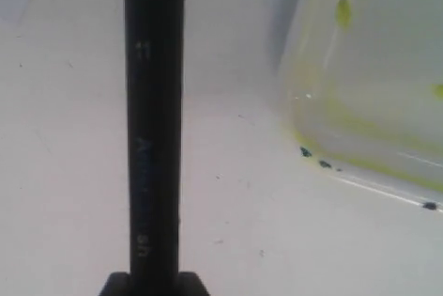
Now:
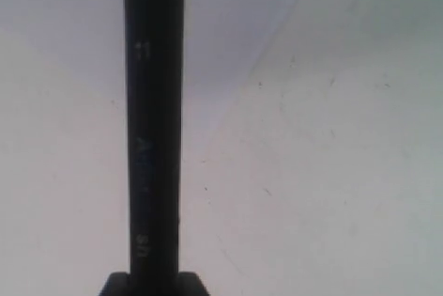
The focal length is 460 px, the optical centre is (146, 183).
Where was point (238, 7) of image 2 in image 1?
out of view
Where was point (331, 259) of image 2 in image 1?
[115, 133]
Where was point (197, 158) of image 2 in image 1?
[10, 37]
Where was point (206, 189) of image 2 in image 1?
[17, 68]
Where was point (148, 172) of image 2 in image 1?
moved
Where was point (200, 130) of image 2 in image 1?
[13, 9]
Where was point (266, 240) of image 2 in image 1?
[65, 117]
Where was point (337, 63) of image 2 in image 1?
out of view
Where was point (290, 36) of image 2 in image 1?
out of view
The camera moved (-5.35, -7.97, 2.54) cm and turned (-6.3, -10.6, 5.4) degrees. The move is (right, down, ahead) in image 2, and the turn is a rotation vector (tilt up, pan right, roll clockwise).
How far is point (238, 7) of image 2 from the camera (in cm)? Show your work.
Match in image 1: out of view, so can't triangulate
Depth by eye ≈ 16.8 cm
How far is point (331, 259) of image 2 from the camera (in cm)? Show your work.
Match in image 1: (115, 133)
Lens distortion: small
Without the rotation = (115, 133) rotated by (6.3, 10.6, -5.4) degrees = (193, 80)
Parallax in y = 80 − 259 = -179 px
Pixels from centre = 80 − 183 = -103 px
Depth = (focal length × move down − pixels from centre × move ahead) ÷ parallax = (460 × (-7.97) − (-103) × 2.54) ÷ (-179) = (-3666.2 − (-261.62)) ÷ (-179) = -3404.58 ÷ (-179) = 19.0 cm
